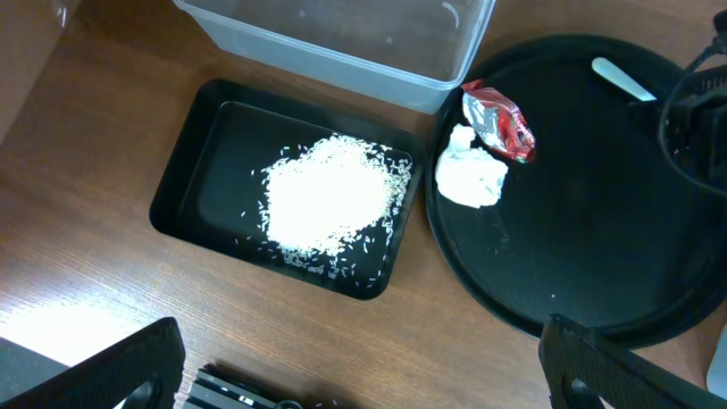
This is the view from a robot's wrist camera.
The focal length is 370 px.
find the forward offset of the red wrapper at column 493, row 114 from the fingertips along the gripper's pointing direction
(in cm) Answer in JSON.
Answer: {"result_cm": 33.9}
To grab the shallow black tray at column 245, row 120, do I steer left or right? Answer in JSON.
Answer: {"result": "left"}
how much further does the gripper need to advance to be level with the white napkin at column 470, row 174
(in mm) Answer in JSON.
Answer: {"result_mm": 306}
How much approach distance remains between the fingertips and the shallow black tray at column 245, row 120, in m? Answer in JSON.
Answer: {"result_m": 0.378}
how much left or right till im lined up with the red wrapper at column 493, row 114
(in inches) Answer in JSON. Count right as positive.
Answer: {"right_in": 5.6}
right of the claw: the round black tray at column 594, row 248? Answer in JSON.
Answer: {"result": true}
